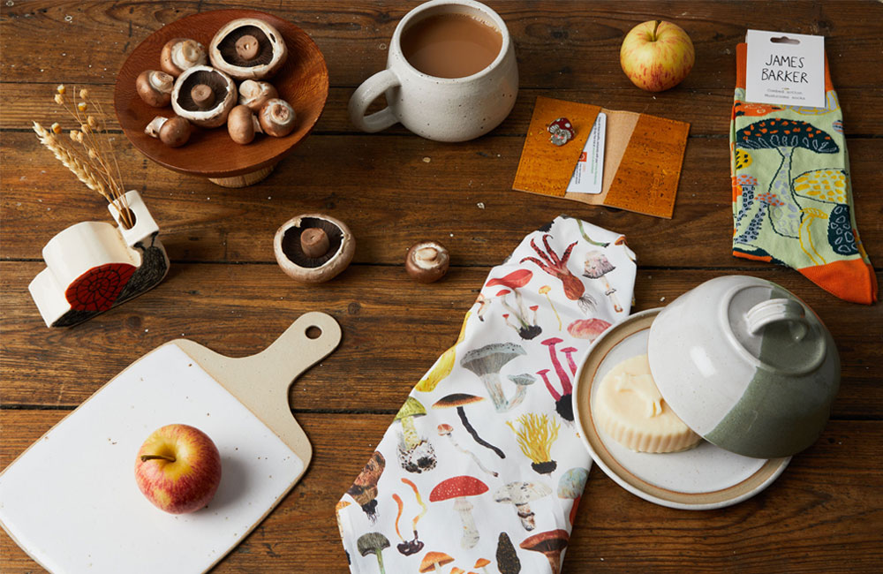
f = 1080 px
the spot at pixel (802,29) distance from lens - 114 centimeters.
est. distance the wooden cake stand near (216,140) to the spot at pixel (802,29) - 62 centimeters.
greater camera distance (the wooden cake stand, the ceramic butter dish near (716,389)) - The wooden cake stand.
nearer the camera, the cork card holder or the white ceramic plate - The white ceramic plate.
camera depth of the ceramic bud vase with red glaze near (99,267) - 94 centimeters.
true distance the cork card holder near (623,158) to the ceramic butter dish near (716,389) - 32 centimeters.
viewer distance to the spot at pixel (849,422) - 94 centimeters.
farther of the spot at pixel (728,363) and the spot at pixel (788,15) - The spot at pixel (788,15).
